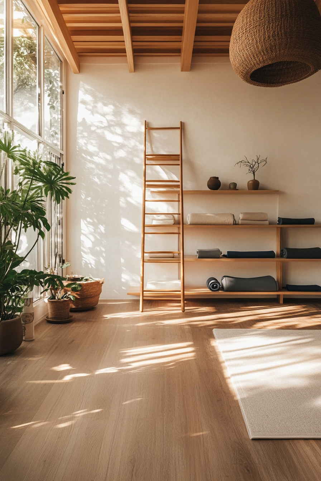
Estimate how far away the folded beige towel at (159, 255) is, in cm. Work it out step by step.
Opposite edges: (148, 255), (174, 255)
True size ≈ 38.2 cm
Size in the image = 174 − 148 = 26 px
Focal length ≈ 360 px
Distance = focal length × true size / size in the image = 360 × 38.2 / 26 = 528.9 cm
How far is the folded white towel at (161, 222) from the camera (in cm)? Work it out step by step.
Opposite edges: (152, 221), (174, 221)
True size ≈ 31.8 cm
Size in the image = 174 − 152 = 22 px
Distance = focal length × true size / size in the image = 360 × 31.8 / 22 = 520.4 cm
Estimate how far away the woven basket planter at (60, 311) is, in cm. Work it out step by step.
Opposite edges: (48, 309), (69, 309)
True size ≈ 24.8 cm
Size in the image = 69 − 48 = 21 px
Distance = focal length × true size / size in the image = 360 × 24.8 / 21 = 425.1 cm
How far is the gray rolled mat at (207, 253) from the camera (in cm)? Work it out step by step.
Opposite edges: (196, 253), (221, 253)
True size ≈ 35.3 cm
Size in the image = 221 − 196 = 25 px
Distance = focal length × true size / size in the image = 360 × 35.3 / 25 = 508.3 cm
